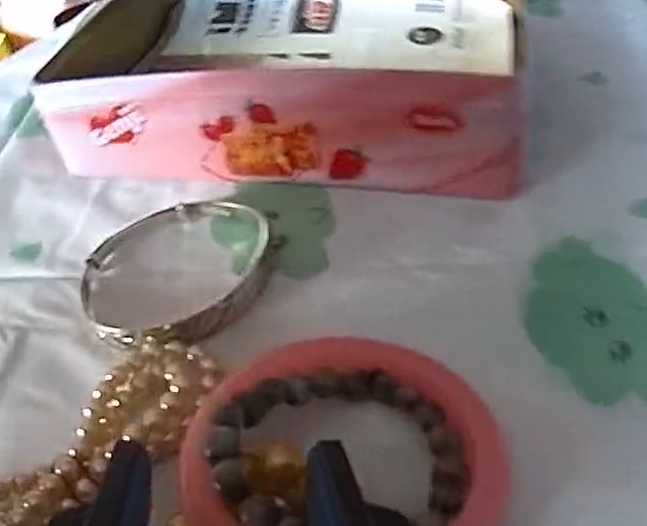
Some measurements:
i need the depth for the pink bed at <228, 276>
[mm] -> can't see any pink bed
The spot at <645, 366> or the spot at <186, 496>: which one is farther away from the camera? -> spot at <645, 366>
What is the distance between the spot at <262, 189> and the spot at <153, 62>, measured point to point? [mm] -> 134
Nearer to camera: the open pink tin at <288, 130>, or the spot at <6, 461>? -> spot at <6, 461>
